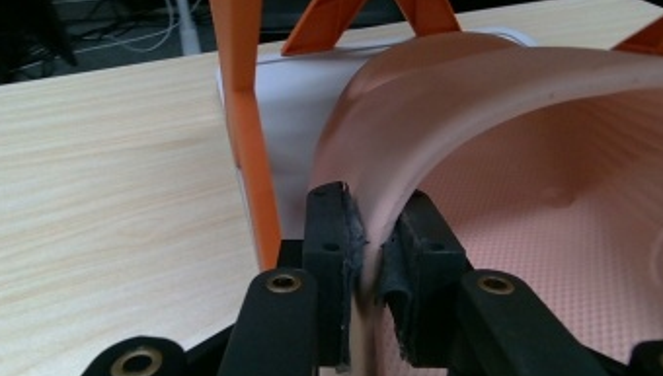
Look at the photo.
How far off is the orange leg at (238, 92) from whoever took this picture (mm)?
Answer:
126
How far is the surface at (252, 201) located from the pink slipper at (546, 160) (mm)?
Answer:
129
The pink slipper at (546, 160) vs the surface at (182, 168), which is nearer the lens?
Answer:
pink slipper at (546, 160)
Where along the depth axis is the surface at (18, 365), counting from the camera (mm)?
Answer:
150
